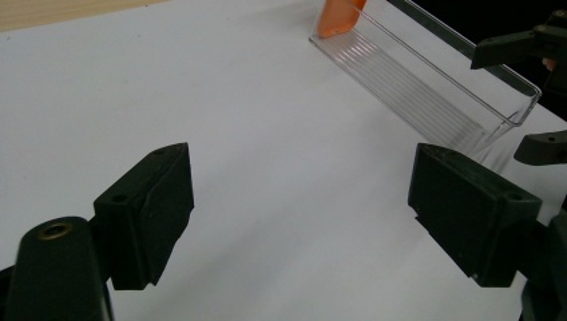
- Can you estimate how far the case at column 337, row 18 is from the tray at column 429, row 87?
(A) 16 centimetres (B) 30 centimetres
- A
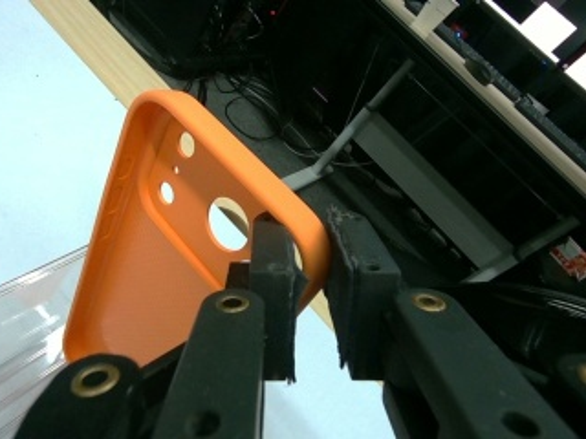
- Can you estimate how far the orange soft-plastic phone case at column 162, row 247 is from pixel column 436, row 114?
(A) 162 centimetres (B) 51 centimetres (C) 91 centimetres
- A
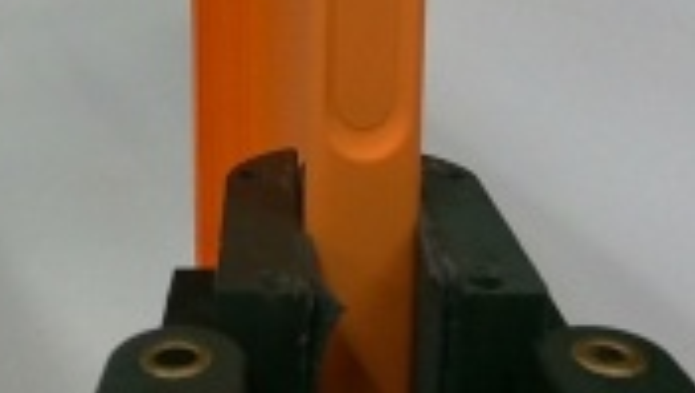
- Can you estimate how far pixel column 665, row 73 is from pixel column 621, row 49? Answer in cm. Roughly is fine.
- 2 centimetres
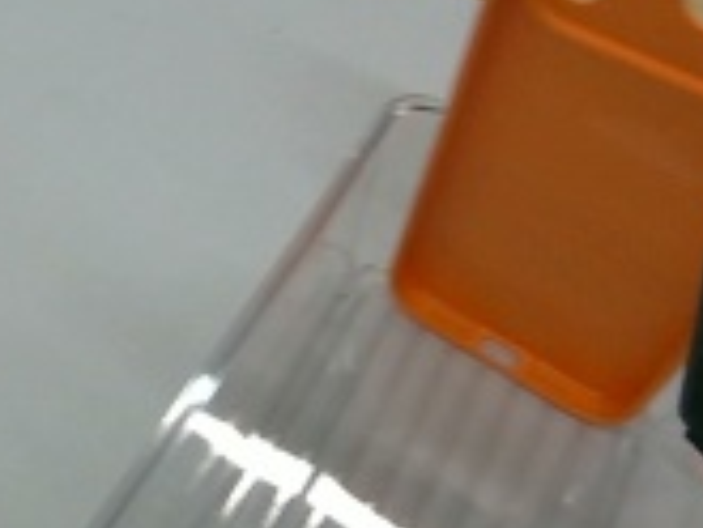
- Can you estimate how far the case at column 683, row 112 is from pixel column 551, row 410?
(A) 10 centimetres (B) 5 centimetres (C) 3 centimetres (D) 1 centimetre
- A
